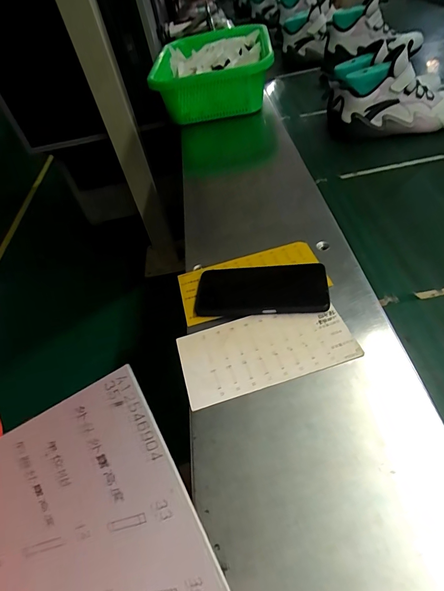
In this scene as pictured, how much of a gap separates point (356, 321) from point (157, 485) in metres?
0.370

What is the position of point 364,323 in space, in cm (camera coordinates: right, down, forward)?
(16.2, 3.2, 40.4)

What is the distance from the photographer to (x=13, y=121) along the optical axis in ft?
4.805

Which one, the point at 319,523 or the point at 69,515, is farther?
the point at 319,523

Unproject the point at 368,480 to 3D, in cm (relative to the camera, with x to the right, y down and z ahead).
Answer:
(12.5, 15.8, 30.2)

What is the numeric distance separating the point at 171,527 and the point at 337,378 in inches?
12.46

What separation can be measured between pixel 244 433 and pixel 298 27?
3.837 feet

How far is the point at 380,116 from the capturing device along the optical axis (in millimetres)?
691

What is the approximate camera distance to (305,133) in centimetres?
86.5

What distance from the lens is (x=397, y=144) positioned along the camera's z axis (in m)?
0.725

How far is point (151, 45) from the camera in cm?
150.6

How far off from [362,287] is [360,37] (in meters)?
0.820

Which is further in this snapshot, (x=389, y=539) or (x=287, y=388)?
(x=287, y=388)

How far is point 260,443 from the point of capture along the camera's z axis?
336mm

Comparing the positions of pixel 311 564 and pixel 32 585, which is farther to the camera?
pixel 311 564

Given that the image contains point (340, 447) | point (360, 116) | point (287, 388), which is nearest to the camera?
point (340, 447)

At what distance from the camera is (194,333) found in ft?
1.439

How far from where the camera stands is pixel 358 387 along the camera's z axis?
357 mm

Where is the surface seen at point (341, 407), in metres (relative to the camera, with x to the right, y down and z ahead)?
(0.117, 0.110, 0.346)

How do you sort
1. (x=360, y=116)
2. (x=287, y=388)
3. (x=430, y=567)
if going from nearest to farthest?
(x=430, y=567) < (x=287, y=388) < (x=360, y=116)

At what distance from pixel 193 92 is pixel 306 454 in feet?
2.577

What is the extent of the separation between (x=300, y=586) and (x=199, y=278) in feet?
1.146

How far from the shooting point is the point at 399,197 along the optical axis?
614mm
